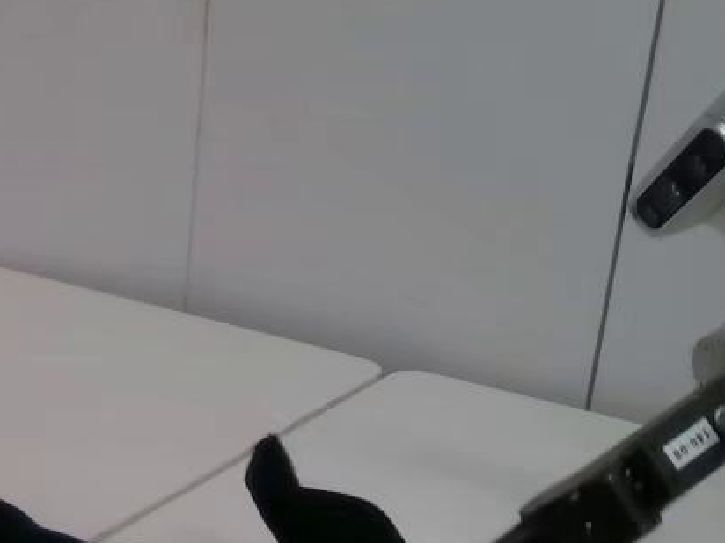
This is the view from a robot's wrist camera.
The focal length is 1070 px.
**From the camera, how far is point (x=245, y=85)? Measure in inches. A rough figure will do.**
35 in

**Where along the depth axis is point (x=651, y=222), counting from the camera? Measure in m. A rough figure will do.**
0.49 m

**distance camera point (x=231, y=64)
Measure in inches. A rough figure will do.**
35 in

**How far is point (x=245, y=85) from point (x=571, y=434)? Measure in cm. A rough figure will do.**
39 cm

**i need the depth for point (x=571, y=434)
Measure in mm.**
764 mm

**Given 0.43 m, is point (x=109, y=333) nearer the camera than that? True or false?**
False

